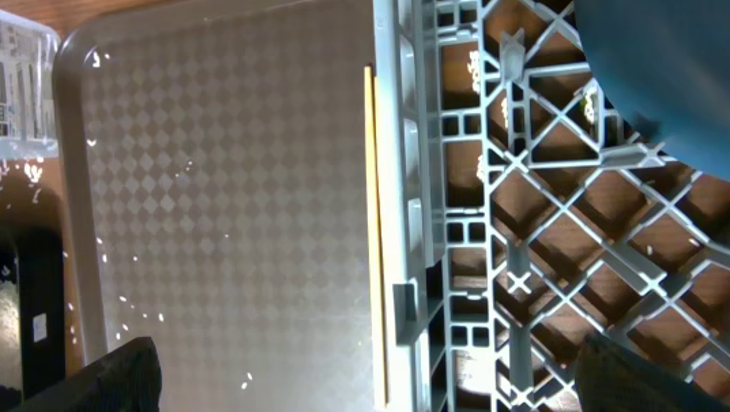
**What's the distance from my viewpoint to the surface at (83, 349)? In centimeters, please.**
40.6 cm

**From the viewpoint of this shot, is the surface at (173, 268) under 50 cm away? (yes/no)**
Yes

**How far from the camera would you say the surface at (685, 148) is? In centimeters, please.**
18.7 cm

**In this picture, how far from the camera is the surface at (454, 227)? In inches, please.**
11.1 in

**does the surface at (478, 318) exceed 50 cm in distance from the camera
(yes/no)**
No

